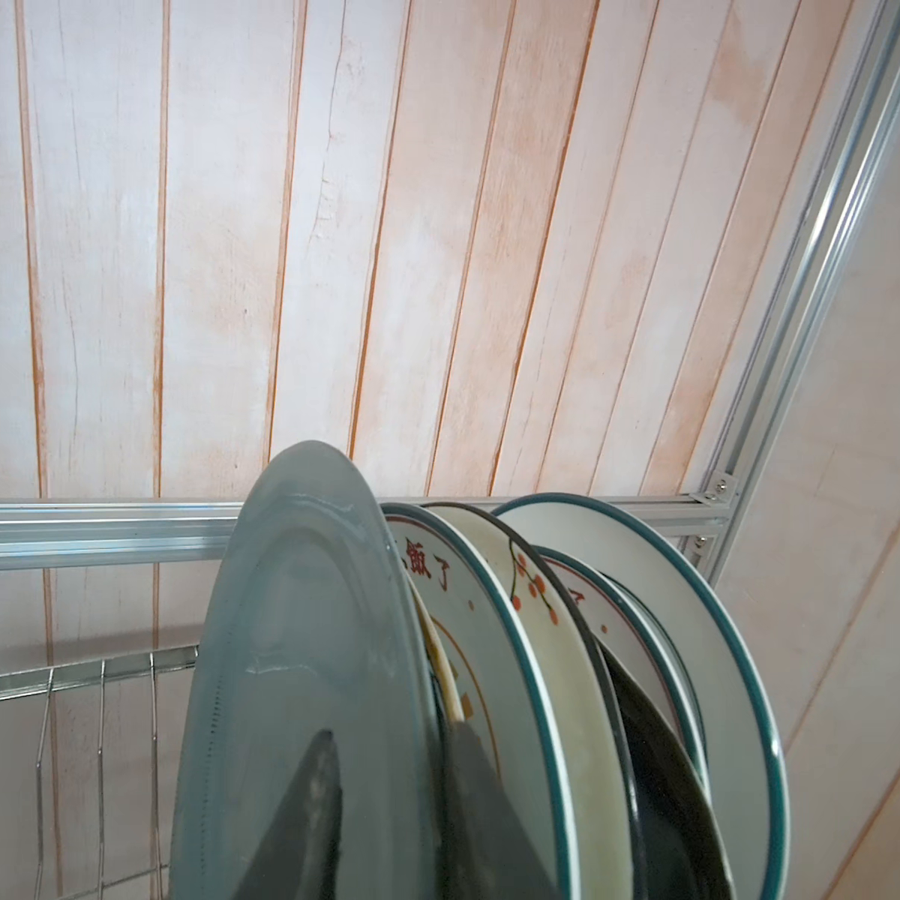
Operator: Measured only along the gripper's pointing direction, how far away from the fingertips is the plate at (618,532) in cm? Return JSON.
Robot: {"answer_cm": 11.5}
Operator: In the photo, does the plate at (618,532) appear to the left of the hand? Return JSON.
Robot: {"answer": false}
